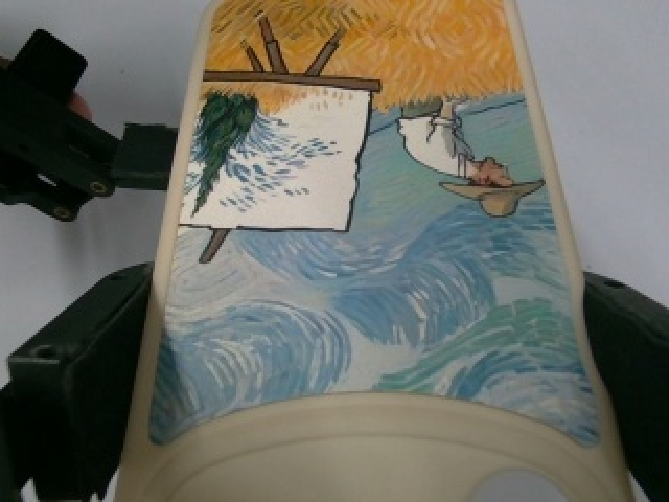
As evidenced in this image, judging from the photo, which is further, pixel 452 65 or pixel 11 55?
pixel 11 55

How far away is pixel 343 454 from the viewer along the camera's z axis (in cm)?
6.2

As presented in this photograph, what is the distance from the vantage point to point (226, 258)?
7.5cm

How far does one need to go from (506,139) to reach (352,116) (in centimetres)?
2.9

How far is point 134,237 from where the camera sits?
19.8cm

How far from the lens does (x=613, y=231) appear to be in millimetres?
189

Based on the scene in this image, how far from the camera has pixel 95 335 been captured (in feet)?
0.20

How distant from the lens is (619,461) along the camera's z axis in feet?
0.22

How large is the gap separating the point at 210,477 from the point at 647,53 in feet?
0.89

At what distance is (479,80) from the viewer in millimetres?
92

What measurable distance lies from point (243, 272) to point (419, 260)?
29mm

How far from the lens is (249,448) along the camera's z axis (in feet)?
0.20

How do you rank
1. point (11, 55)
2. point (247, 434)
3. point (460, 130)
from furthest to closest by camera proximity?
point (11, 55)
point (460, 130)
point (247, 434)

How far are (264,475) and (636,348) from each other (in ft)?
0.18

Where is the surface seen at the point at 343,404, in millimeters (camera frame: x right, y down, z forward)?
(1, 22, 64)

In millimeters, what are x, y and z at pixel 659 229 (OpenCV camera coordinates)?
(130, -9, 188)
